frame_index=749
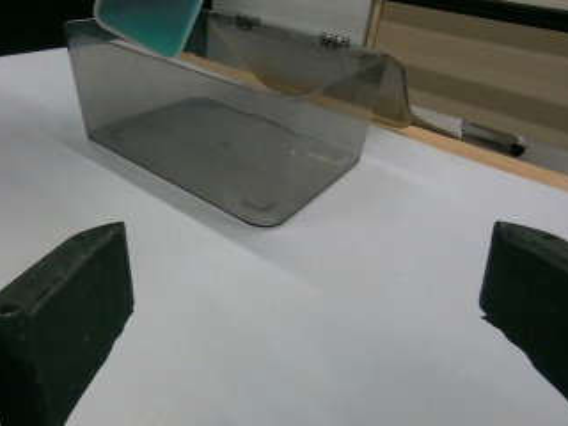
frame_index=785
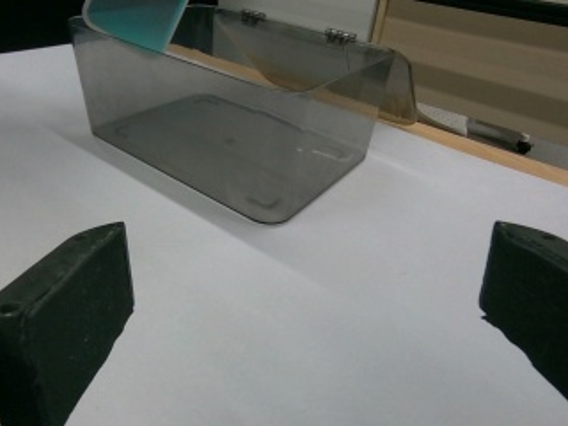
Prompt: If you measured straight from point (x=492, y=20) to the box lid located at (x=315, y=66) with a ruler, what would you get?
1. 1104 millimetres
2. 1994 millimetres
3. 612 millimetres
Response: 1. 1104 millimetres

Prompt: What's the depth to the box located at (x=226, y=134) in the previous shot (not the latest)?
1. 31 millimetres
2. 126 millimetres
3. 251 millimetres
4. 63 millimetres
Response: 3. 251 millimetres

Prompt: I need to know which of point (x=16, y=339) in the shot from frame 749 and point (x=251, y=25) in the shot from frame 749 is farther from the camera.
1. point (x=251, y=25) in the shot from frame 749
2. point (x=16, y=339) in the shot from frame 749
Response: 1. point (x=251, y=25) in the shot from frame 749

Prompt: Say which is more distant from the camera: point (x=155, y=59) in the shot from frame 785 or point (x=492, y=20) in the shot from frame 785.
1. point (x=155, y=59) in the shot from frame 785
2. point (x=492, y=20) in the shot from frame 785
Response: 2. point (x=492, y=20) in the shot from frame 785

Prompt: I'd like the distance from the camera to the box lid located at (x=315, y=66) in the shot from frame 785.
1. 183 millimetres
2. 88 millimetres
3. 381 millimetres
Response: 3. 381 millimetres

